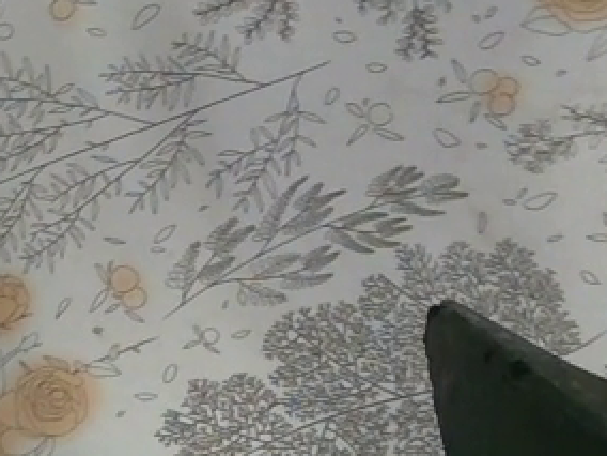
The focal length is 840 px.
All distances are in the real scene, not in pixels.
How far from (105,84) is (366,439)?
156 mm

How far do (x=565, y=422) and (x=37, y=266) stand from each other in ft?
0.75

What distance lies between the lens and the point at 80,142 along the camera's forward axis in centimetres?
28.7

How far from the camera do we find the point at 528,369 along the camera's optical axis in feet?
0.36

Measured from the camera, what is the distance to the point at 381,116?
293mm

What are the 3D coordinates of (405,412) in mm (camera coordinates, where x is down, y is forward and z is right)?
(65, 303, 35)

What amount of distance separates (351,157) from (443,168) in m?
0.03

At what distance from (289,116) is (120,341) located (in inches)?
3.92

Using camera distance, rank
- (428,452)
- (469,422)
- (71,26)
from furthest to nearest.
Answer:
(428,452), (71,26), (469,422)

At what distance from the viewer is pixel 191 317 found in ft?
0.97

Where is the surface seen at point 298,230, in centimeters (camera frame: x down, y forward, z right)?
(0.1, 29.5, -0.3)

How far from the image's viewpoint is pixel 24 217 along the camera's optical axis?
288 millimetres

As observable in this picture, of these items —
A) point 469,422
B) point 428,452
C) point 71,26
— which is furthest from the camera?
point 428,452

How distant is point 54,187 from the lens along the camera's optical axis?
0.29 meters

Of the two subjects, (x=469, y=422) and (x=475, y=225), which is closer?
(x=469, y=422)

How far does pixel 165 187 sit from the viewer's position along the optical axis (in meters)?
0.29

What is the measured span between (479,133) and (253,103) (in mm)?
79

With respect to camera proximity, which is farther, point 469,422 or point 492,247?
point 492,247

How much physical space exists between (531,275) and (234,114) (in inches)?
4.62

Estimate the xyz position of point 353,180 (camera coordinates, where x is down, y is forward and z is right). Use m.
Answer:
(-0.016, 0.295, 0.017)

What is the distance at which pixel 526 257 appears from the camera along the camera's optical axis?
301 mm

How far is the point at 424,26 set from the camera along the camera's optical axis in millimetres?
292
